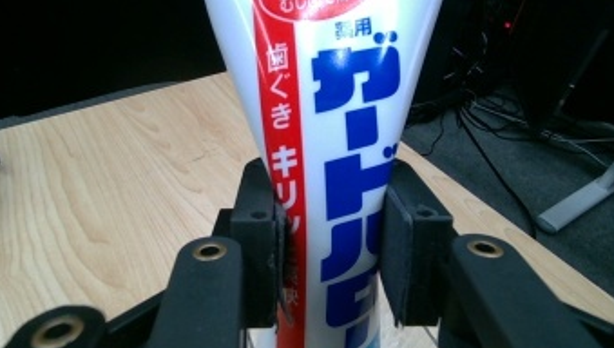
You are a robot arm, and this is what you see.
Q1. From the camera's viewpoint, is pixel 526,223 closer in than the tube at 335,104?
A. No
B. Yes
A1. A

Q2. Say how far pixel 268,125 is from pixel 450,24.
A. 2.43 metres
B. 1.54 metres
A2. B

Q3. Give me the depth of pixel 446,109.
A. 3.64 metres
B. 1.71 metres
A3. B

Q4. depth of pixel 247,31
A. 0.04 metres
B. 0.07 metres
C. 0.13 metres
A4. B

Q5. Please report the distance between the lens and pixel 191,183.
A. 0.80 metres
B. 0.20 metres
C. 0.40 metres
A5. C

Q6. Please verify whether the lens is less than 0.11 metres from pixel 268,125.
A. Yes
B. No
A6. A

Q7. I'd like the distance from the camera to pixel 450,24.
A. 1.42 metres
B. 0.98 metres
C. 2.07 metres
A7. A

